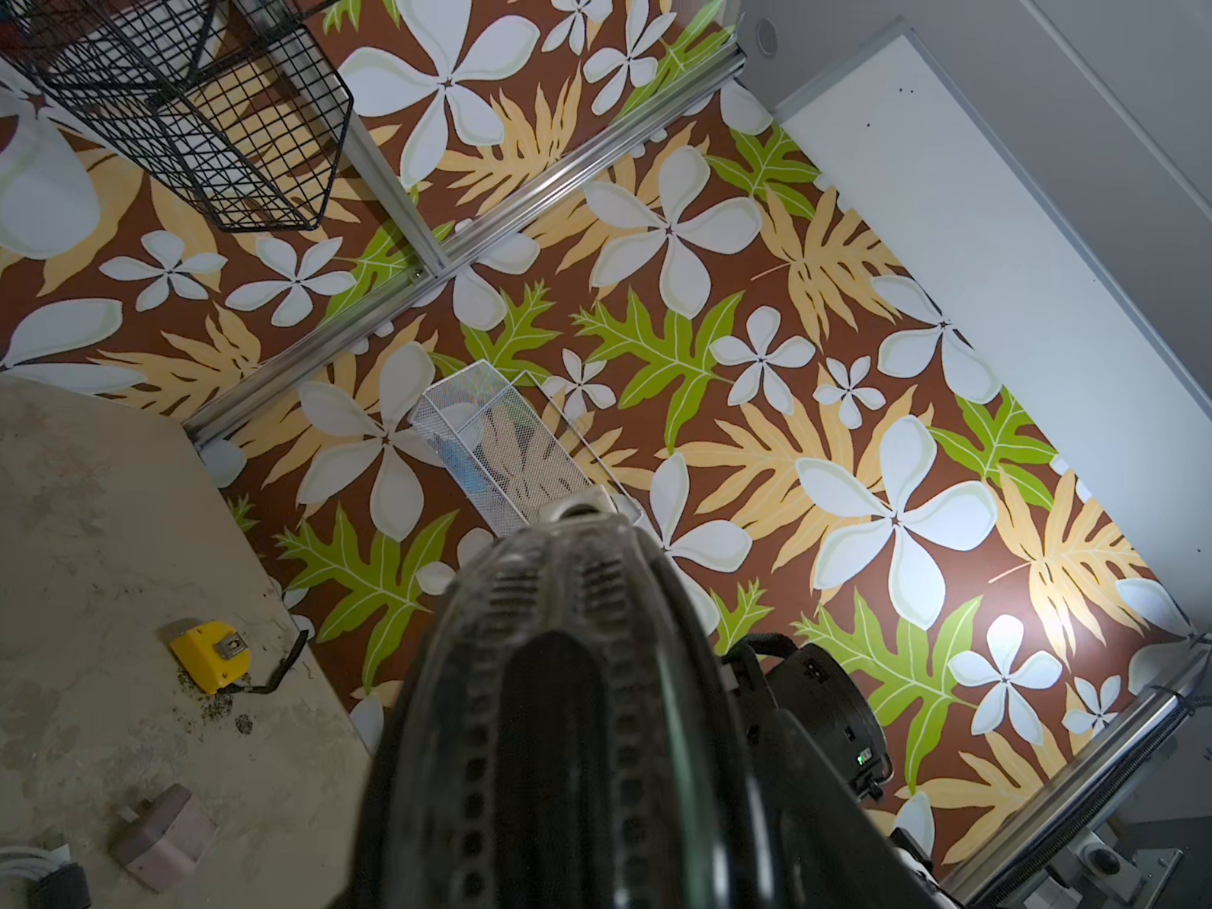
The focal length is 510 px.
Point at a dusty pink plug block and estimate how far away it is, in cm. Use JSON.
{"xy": [166, 837], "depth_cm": 34.1}
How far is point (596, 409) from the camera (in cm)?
72.7
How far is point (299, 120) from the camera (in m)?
0.480
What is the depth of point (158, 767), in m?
0.389
